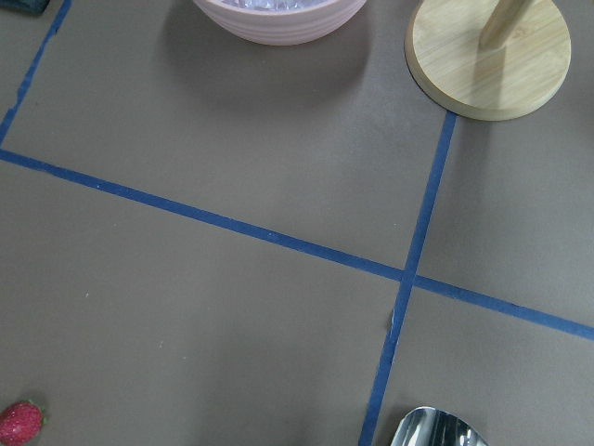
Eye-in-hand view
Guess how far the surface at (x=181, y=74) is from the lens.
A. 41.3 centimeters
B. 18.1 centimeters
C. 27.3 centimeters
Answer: A.
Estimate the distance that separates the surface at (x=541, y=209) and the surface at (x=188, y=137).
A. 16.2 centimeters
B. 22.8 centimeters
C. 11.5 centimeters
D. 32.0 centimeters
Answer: D.
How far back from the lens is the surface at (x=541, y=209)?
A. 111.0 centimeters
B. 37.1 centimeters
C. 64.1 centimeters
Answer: B.
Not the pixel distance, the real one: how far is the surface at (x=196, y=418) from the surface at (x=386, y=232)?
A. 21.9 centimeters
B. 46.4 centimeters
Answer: A.
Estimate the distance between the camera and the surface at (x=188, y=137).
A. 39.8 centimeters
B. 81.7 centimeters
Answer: A.
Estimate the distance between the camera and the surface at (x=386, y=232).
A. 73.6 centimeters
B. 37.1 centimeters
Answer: B.
